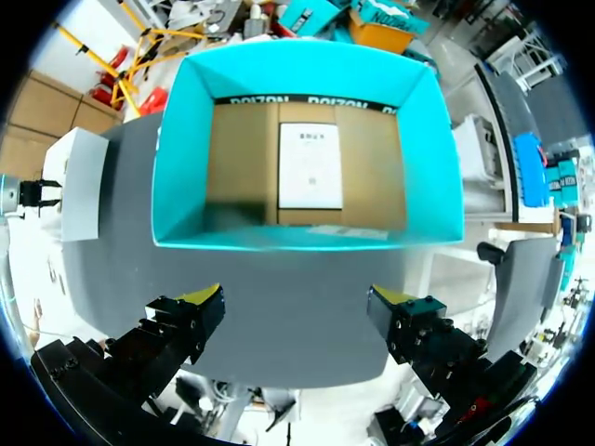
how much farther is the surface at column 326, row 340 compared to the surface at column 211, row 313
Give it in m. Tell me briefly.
Approximately 0.257 meters.

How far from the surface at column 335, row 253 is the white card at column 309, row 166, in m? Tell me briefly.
About 0.163 meters apart.

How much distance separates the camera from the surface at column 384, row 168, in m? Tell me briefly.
0.345 meters.

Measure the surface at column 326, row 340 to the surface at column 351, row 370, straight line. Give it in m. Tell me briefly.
Looks like 0.126 meters.

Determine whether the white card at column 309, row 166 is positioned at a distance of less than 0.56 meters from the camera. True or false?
True

